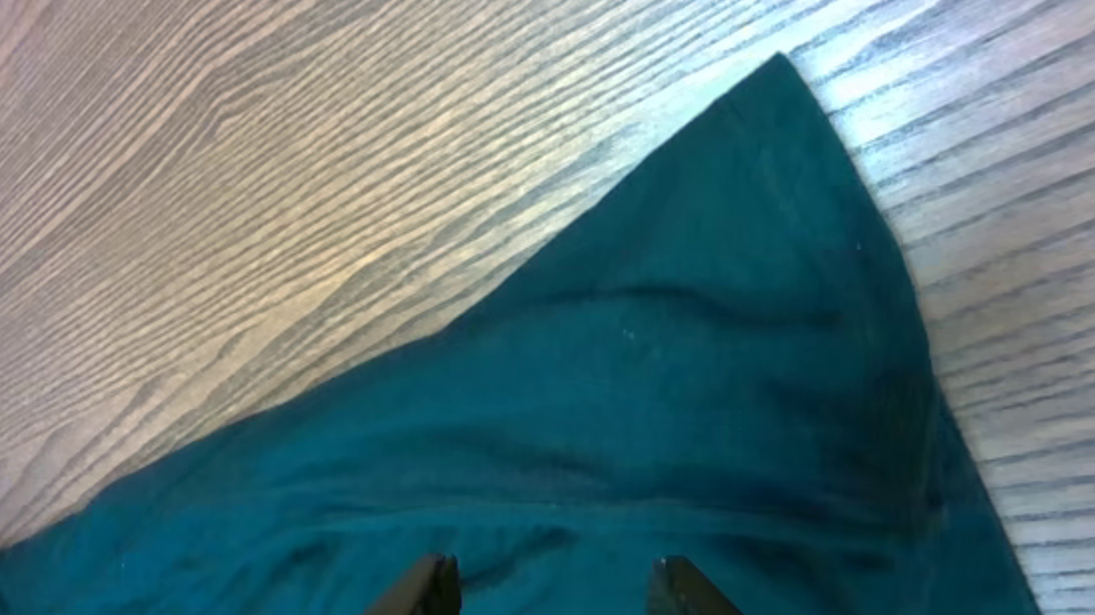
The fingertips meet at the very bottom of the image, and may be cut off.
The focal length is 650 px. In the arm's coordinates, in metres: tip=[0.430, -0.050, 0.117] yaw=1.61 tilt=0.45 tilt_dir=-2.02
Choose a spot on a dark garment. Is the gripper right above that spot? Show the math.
Dark garment: pixel (678, 404)
Spot straight below the gripper: (701, 388)
Gap right in the image ≈ -0.007 m
Gap up in the image ≈ -0.007 m
Image right, in the arm's axes = (cos(yaw), sin(yaw)) = (cos(1.61), sin(1.61)) = (-0.039, 0.999)
Image up, in the arm's axes = (-sin(yaw), cos(yaw)) = (-0.999, -0.039)
Move = gap right * image right + gap up * image up = -0.007 * (-0.039, 0.999) + (-0.007) * (-0.999, -0.039) = (0.007, -0.007) m
Goal = tip + move = (0.430, -0.050) + (0.007, -0.007) = (0.437, -0.057) m
Length of the move = sqrt(0.007^2 + (-0.007)^2) = 0.010 m
Lined up (within 0.02 m)? 0.010 < 0.02, so yes
